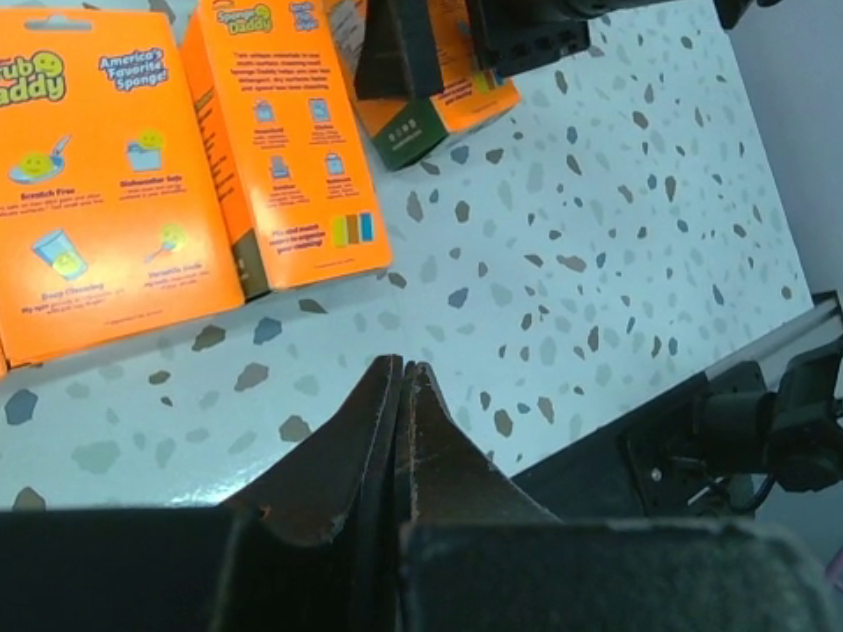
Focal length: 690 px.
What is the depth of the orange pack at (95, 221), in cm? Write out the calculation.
Physical size ~ 15.1 cm
Opposite edges: (40, 9), (125, 336)
Size in the image = sqrt((125 - 40)**2 + (336 - 9)**2) = 338 px
Depth = focal length * physical size / size in the image = 690 * 15.1 / 338 = 30.8 cm
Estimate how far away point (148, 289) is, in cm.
30.4
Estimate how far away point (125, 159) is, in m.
0.310
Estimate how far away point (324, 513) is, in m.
0.072
